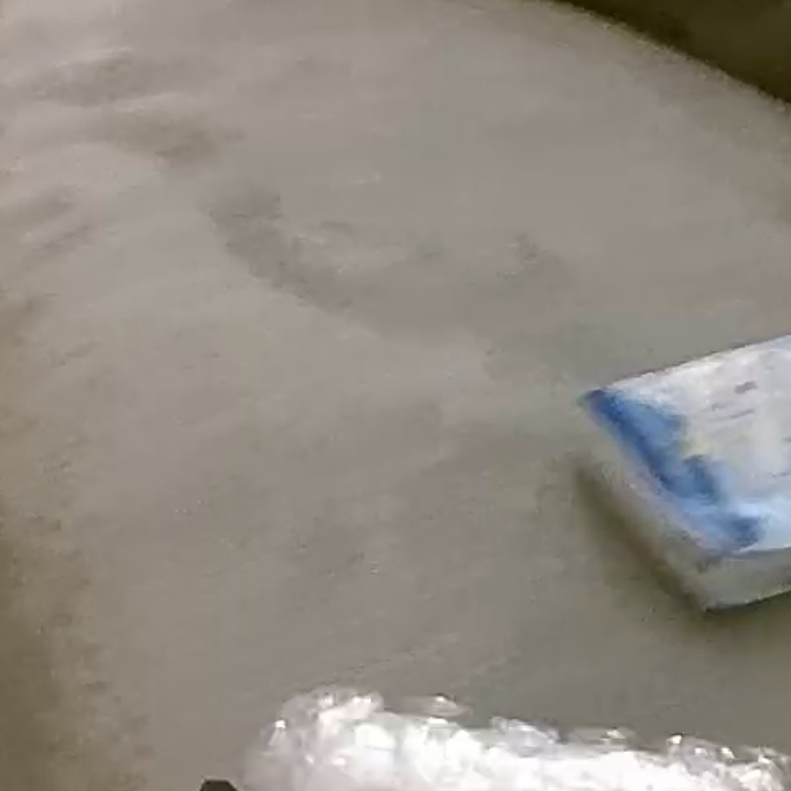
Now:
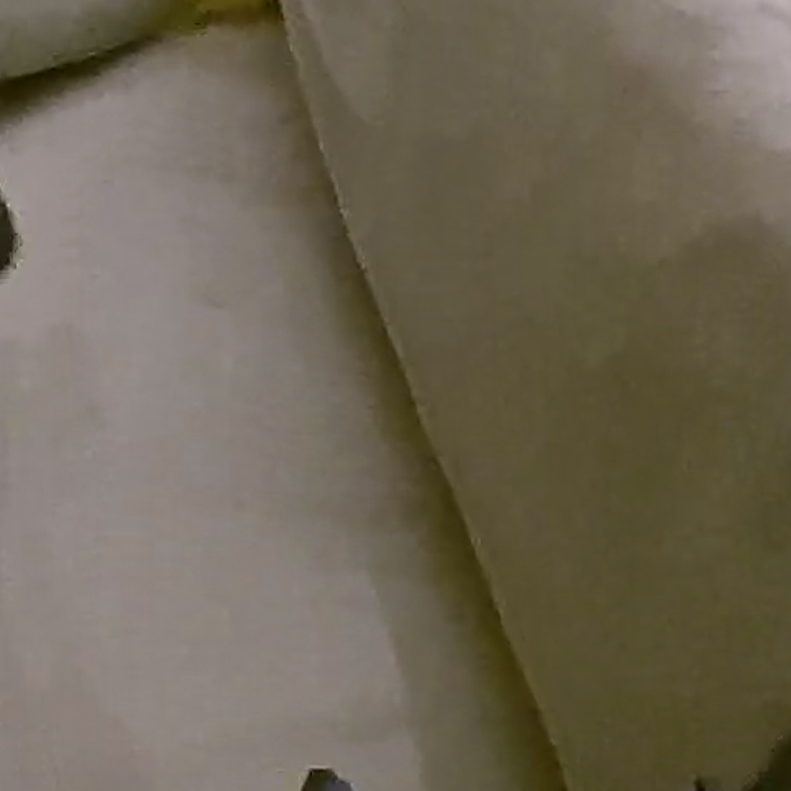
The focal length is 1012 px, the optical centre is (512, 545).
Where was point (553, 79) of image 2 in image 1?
out of view
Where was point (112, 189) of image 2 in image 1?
out of view
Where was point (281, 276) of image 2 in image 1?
out of view
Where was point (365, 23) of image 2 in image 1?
out of view
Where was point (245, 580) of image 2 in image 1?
out of view
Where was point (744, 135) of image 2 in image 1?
out of view
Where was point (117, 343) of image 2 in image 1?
out of view
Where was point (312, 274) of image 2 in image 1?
out of view
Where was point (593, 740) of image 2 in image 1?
out of view
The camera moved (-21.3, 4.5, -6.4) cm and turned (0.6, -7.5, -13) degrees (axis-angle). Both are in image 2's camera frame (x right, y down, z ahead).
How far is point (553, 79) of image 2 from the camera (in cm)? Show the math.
Match in image 1: out of view, so can't triangulate
Depth by eye ≈ 48.3 cm
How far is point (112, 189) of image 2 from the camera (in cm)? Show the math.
Match in image 1: out of view, so can't triangulate
Depth by eye ≈ 91.9 cm
